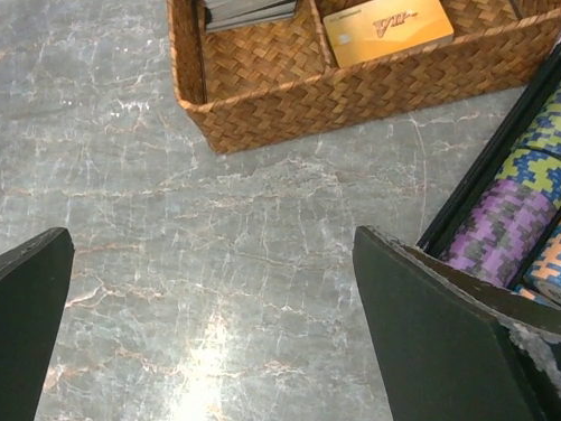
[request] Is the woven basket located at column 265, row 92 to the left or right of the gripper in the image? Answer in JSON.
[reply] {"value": "right"}
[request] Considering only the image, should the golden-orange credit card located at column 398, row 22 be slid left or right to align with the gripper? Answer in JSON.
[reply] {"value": "left"}
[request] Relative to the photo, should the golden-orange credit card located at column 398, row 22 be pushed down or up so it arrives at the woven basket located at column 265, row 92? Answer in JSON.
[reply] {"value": "down"}
